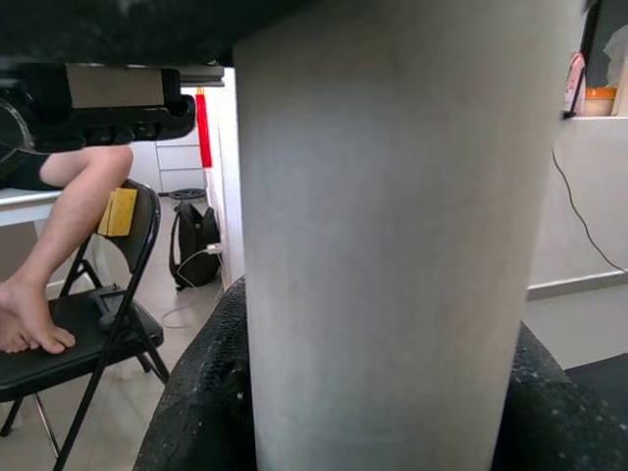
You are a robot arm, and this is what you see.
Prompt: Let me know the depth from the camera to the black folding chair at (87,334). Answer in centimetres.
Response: 84.0

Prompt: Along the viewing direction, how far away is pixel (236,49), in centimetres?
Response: 5.7

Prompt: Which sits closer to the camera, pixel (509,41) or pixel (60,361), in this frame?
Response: pixel (509,41)

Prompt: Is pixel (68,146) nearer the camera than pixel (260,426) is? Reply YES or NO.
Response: NO.

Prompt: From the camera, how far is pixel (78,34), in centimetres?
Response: 5.1

